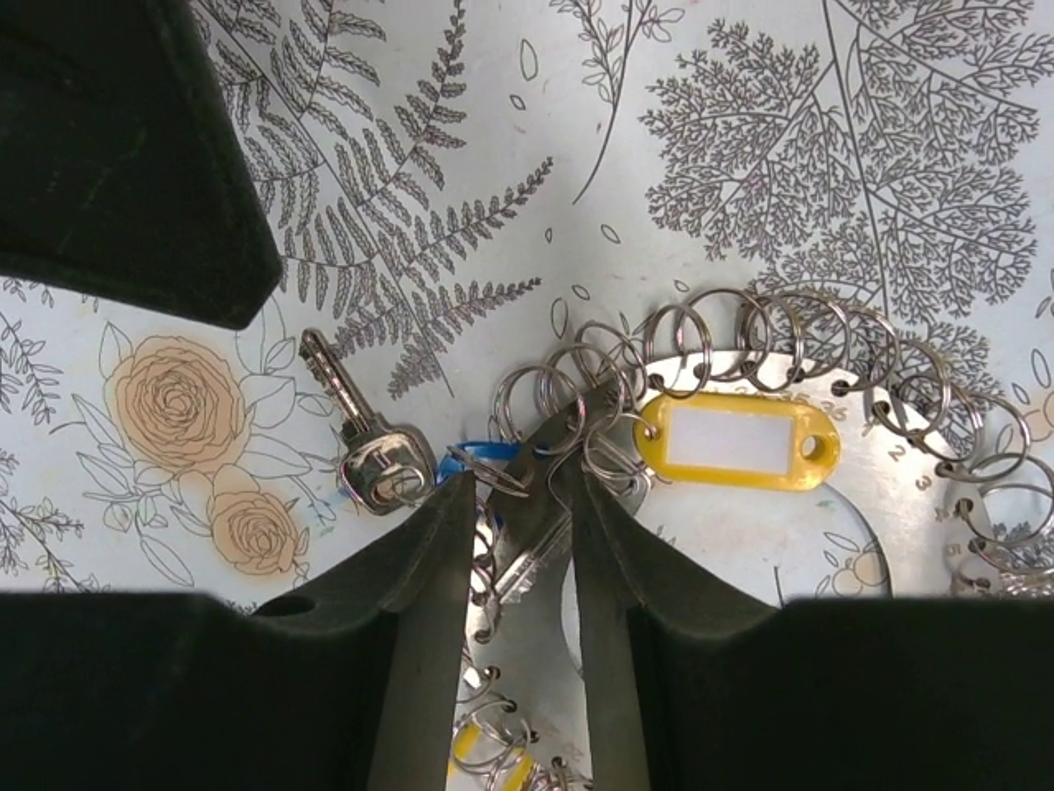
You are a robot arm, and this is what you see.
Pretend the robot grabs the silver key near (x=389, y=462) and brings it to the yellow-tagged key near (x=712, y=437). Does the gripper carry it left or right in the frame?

right

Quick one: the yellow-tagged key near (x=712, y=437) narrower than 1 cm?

No.

